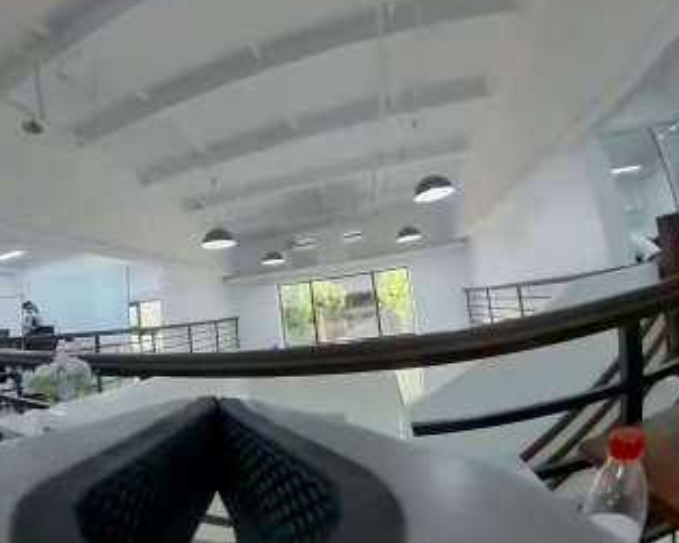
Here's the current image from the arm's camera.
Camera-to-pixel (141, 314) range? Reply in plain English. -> The estimated depth of pixel (141, 314) from the camera is 4.82 m.
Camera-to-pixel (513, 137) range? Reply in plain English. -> The estimated depth of pixel (513, 137) from the camera is 4.27 m.
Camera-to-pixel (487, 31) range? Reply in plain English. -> The estimated depth of pixel (487, 31) from the camera is 3.21 m.
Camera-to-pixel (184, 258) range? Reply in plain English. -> The estimated depth of pixel (184, 258) from the camera is 5.50 m.
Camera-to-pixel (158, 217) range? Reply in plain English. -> The estimated depth of pixel (158, 217) from the camera is 5.01 m.
